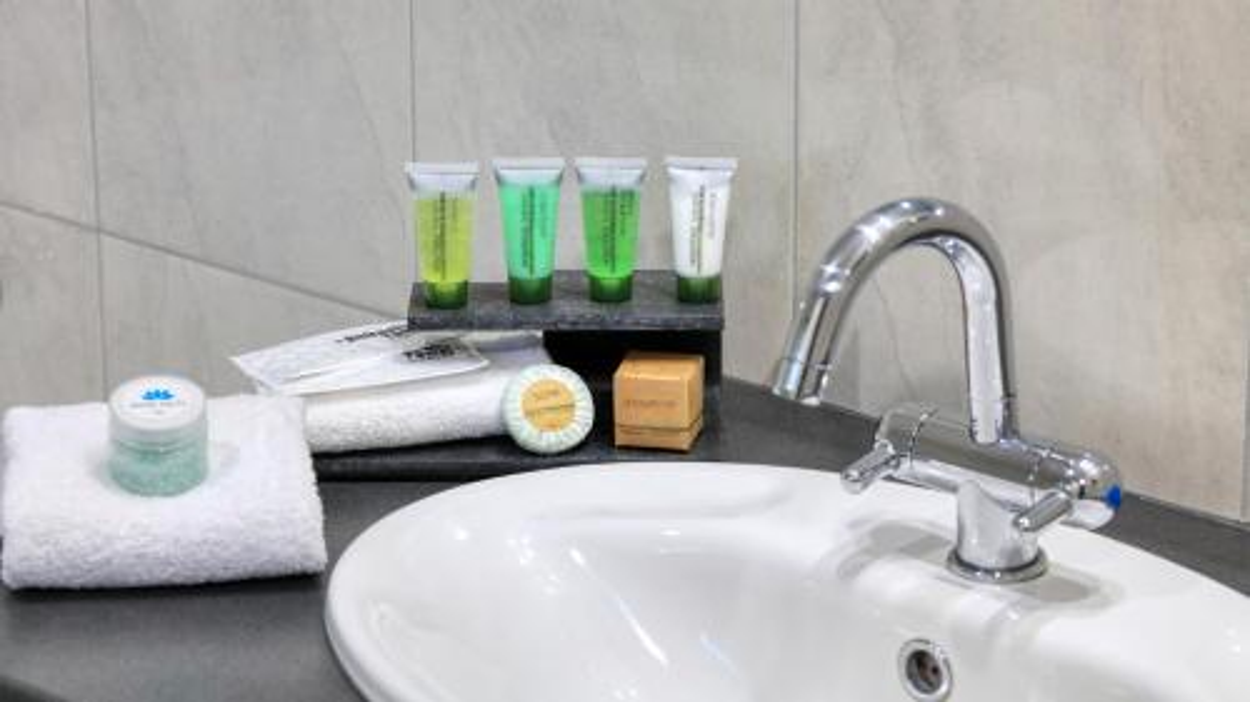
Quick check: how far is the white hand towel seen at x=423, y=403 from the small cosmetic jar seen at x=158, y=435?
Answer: About 21 cm.
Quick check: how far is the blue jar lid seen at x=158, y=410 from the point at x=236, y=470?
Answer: About 6 cm.
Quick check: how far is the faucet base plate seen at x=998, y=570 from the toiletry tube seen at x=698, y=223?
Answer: About 34 cm.
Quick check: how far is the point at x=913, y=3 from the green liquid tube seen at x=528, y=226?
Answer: About 26 cm.
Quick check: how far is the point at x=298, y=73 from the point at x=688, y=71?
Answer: About 43 cm.
